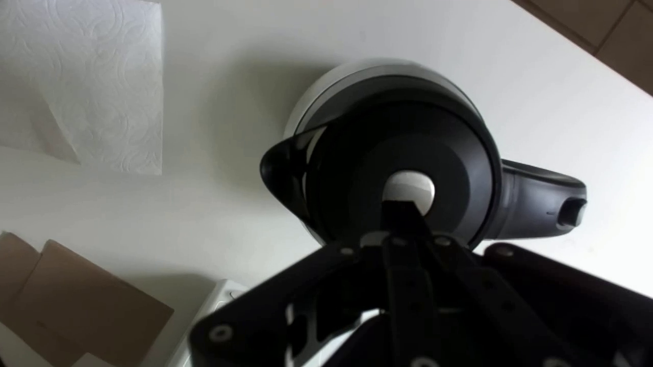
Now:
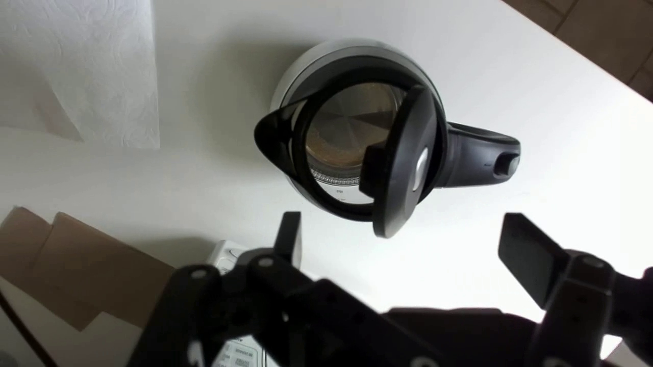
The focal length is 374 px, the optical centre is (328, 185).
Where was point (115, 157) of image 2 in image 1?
[113, 183]
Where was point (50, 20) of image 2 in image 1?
[51, 33]
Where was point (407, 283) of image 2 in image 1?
hidden
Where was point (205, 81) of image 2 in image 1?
[215, 104]
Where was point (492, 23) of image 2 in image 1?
[536, 48]
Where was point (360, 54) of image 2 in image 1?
[393, 73]
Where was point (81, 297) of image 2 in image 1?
[66, 336]
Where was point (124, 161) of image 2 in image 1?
[122, 188]
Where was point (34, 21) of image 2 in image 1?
[34, 34]
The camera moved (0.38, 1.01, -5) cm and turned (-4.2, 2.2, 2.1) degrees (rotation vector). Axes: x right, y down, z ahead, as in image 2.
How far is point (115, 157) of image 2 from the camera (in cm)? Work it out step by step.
In image 1: (113, 183)
Lens distortion: small
Without the rotation = (113, 183) rotated by (4.2, -2.2, -2.1) degrees = (92, 164)
Disparity in x = 92 - 115 = -23 px
Pixels from centre = 92 - 328 = -236 px
Depth = (focal length * move right - pixels from centre * move ahead) / disparity = (374 * 0.38 - (-236) * (-5)) / (-23) = (142.12 - 1180) / (-23) = -1037.88 / (-23) = 45.1 cm
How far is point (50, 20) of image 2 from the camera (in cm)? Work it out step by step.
In image 1: (51, 33)
Lens distortion: small
Without the rotation = (51, 33) rotated by (4.2, -2.2, -2.1) degrees = (12, 6)
Disparity in x = 12 - 50 = -38 px
Pixels from centre = 12 - 328 = -316 px
Depth = (focal length * move right - pixels from centre * move ahead) / disparity = (374 * 0.38 - (-316) * (-5)) / (-38) = (142.12 - 1580) / (-38) = -1437.88 / (-38) = 37.8 cm
